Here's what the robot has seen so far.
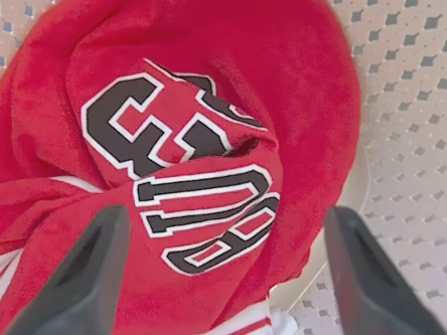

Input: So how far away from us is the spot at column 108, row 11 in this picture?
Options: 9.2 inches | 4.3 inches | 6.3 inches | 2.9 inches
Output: 9.2 inches
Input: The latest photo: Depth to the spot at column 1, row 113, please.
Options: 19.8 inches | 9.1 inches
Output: 9.1 inches
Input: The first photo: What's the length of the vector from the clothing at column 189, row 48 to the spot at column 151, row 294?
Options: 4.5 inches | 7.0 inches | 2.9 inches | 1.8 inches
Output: 4.5 inches
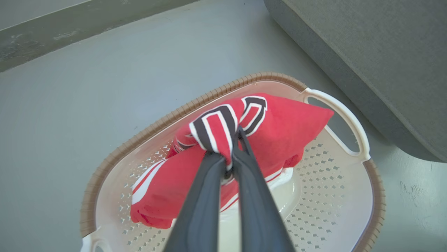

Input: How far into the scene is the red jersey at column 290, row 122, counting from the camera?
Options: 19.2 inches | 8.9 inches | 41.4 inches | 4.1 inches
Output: 4.1 inches
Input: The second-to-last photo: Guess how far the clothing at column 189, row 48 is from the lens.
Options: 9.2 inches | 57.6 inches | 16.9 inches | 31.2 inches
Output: 9.2 inches
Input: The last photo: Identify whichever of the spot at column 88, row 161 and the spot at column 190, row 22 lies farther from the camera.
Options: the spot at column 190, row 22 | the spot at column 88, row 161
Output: the spot at column 190, row 22
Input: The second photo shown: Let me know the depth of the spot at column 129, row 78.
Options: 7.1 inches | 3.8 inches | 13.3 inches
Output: 13.3 inches
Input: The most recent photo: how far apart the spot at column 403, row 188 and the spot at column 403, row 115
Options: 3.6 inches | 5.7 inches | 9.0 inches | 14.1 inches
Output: 9.0 inches
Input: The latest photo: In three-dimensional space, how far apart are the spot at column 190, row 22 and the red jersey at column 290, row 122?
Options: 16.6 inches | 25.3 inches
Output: 16.6 inches
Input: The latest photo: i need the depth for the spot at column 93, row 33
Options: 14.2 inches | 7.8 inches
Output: 14.2 inches
